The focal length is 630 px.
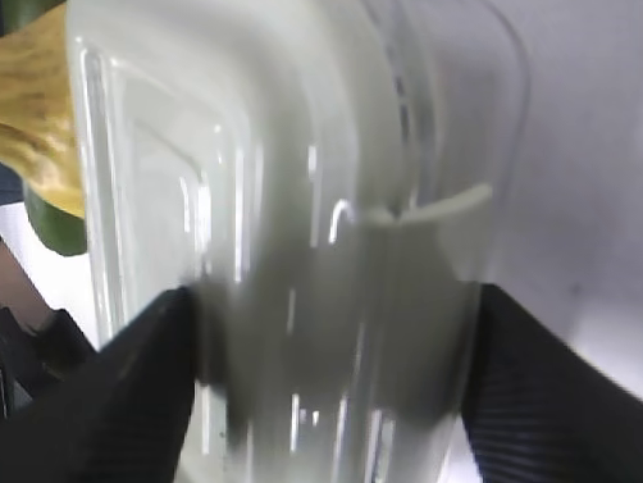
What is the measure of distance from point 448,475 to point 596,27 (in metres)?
0.117

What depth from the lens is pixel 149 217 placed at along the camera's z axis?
0.402 ft

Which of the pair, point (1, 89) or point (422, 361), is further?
point (1, 89)

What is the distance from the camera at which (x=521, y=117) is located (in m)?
0.122

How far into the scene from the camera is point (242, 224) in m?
0.091

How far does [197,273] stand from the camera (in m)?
0.109

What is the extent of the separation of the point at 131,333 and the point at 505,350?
57 millimetres

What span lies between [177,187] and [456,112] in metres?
0.060

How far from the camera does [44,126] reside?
0.177 meters

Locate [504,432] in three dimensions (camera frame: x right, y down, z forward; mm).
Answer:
(28, 29, 99)

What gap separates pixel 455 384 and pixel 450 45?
0.067 meters

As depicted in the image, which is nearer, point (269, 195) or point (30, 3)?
point (269, 195)

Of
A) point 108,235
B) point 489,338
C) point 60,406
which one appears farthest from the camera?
point 108,235

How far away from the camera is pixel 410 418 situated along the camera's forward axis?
104 mm

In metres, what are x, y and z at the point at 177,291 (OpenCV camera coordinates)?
(-0.026, 0.009, 0.113)

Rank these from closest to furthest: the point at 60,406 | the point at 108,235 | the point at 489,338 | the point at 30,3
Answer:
the point at 60,406 → the point at 489,338 → the point at 108,235 → the point at 30,3

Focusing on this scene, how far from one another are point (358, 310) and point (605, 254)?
55 millimetres

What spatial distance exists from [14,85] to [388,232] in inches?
5.31

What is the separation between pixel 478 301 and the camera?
109mm

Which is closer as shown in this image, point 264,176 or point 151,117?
point 264,176

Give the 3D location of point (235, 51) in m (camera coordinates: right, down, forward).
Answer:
(-0.012, -0.026, 0.085)

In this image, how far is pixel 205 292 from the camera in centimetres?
10.8

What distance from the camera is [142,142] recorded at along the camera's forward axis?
0.115m
